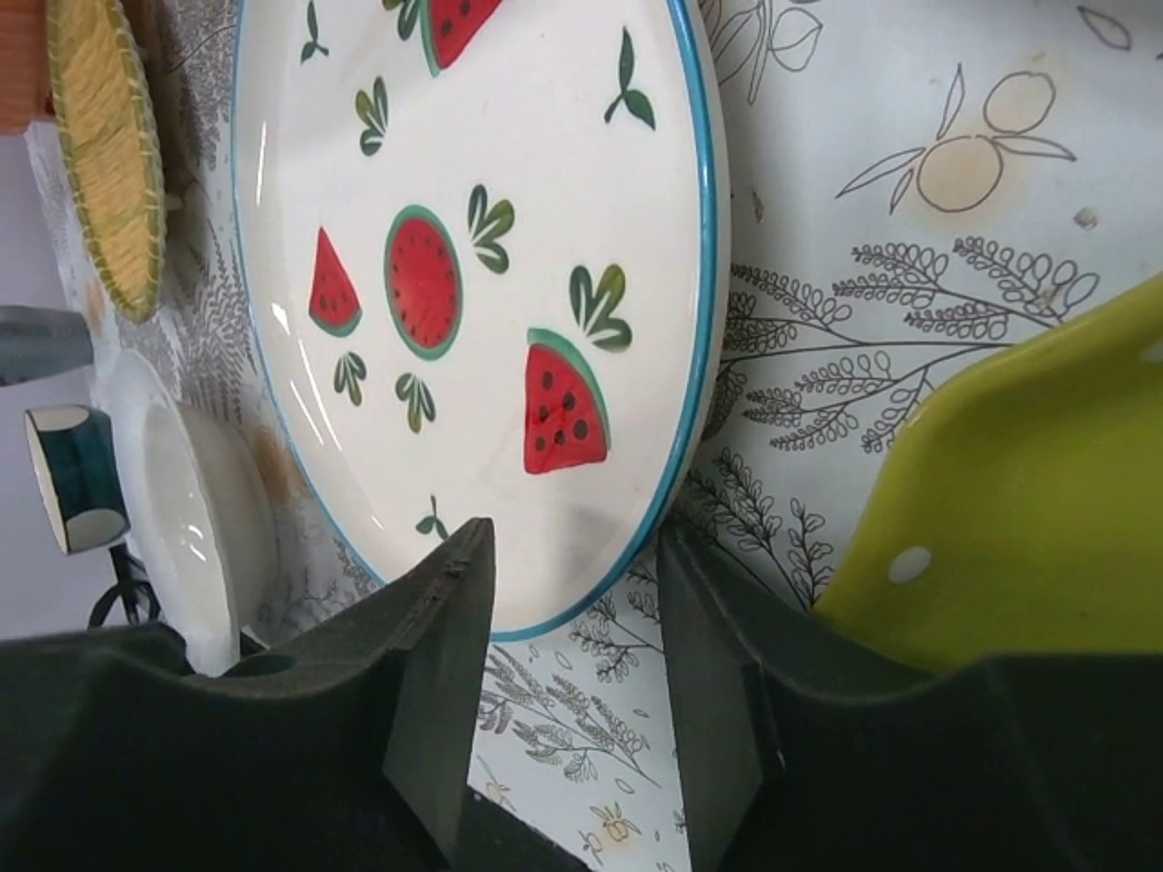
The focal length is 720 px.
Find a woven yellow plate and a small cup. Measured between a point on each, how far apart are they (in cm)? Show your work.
Woven yellow plate: pixel (106, 126), depth ≈ 38.9 cm
Small cup: pixel (69, 436), depth ≈ 50.5 cm
Difference in the image plane ≈ 19.9 cm
Depth difference = 50.5 - 38.9 = 11.6 cm
Total distance = sqrt(difference in the image plane^2 + depth difference^2) = sqrt(19.9^2 + 11.6^2) = 23.0 cm
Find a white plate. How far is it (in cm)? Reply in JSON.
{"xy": [482, 191], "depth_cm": 17.5}
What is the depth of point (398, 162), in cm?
19.7
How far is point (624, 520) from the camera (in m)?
0.162
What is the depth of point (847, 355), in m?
0.121
